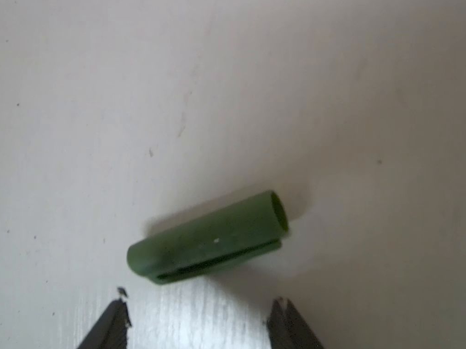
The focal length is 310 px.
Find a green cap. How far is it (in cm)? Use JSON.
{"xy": [208, 240], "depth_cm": 9.9}
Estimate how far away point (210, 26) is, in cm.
10.7
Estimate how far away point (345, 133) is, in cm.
9.0
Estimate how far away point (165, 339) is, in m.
0.118
